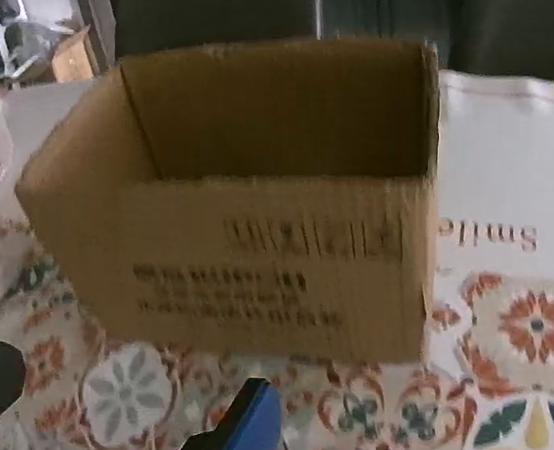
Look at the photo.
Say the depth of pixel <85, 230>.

Depth: 259 mm.

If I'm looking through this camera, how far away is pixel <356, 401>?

Approximately 288 mm.

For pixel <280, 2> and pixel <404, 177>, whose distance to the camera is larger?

Pixel <280, 2>, by depth.

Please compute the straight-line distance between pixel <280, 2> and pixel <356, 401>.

Just about 526 mm.

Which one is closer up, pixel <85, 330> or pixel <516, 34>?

Pixel <85, 330>, by the look of it.

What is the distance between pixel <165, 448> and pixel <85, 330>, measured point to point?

Around 131 mm.

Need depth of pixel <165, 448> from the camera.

I'd estimate 294 mm.

